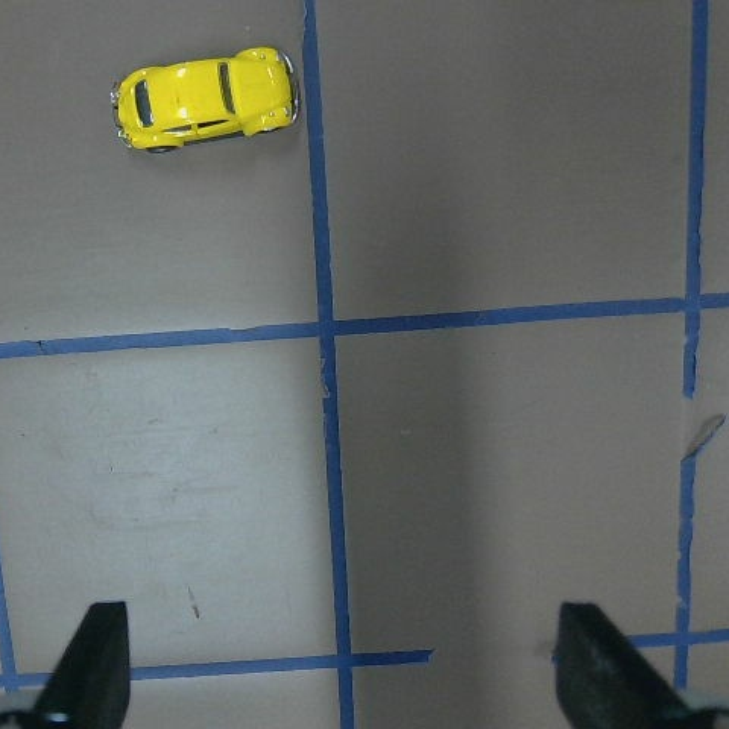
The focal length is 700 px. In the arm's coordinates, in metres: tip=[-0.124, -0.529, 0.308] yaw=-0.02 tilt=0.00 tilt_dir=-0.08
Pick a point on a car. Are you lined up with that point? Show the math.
Car: pixel (169, 107)
Spot straight below the gripper: (304, 399)
Offset right in the image ~ -0.077 m
Offset up in the image ~ 0.182 m
Image right, in the arm's axes = (cos(yaw), sin(yaw)) = (cos(-0.02), sin(-0.02)) = (1.000, -0.020)
Image up, in the arm's axes = (-sin(yaw), cos(yaw)) = (0.020, 1.000)
Move = offset right * image right + offset up * image up = -0.077 * (1.000, -0.020) + 0.182 * (0.020, 1.000) = (-0.073, 0.184) m
Goal = tip + move = (-0.124, -0.529) + (-0.073, 0.184) = (-0.197, -0.345) m
Length of the move = sqrt((-0.073)**2 + 0.184**2) = 0.198 m
Lined up (within 0.02 m)? 0.198 >= 0.02, so no
